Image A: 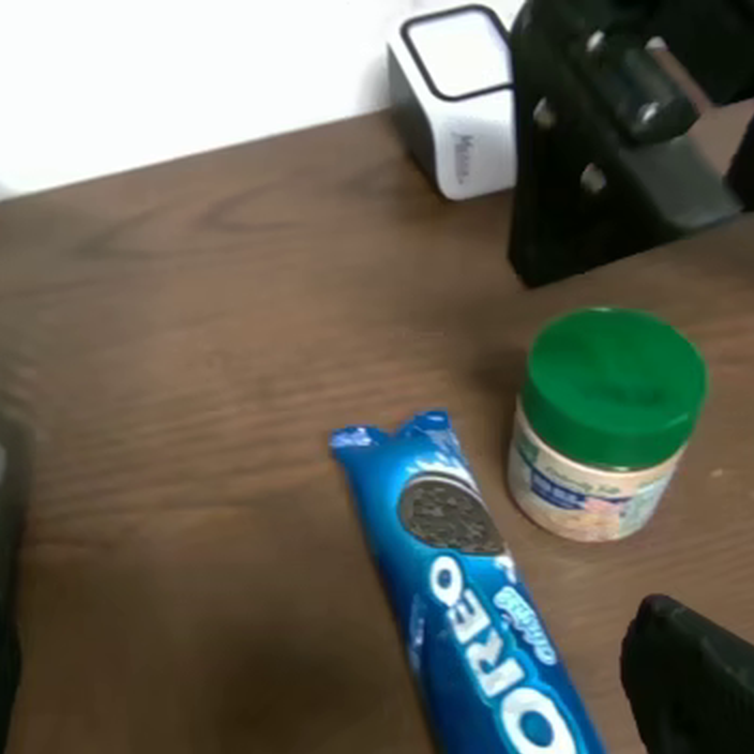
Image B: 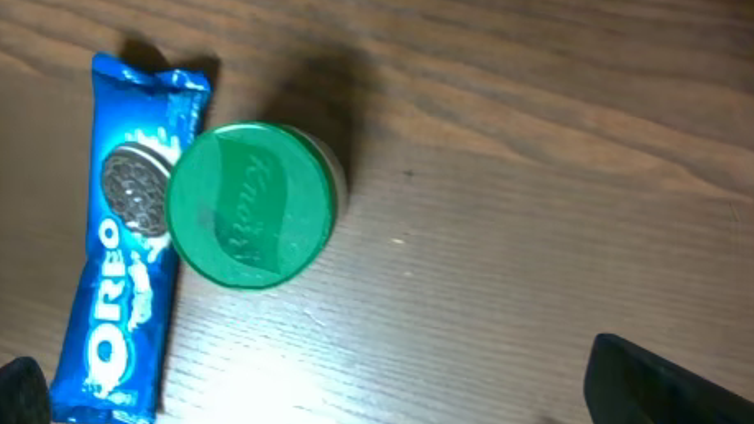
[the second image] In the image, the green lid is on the left.
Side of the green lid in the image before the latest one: right.
